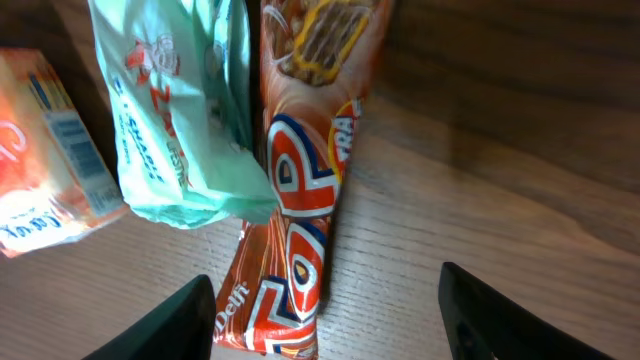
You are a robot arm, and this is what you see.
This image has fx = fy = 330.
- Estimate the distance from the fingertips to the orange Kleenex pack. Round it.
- Approximately 10 cm.
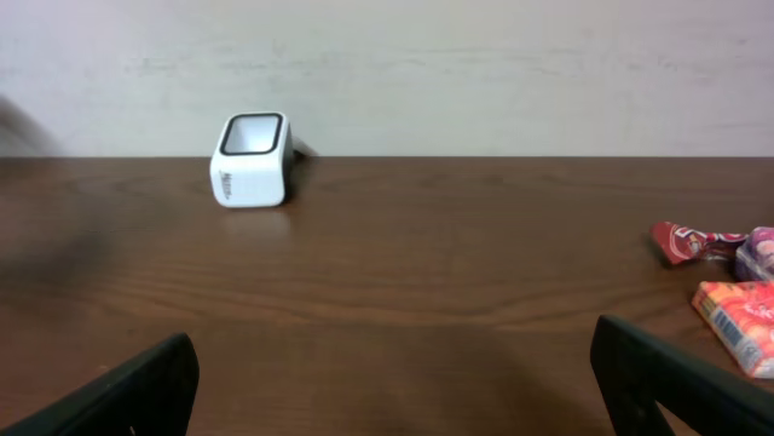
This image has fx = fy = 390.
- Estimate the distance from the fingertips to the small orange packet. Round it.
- Approximately 33 cm.
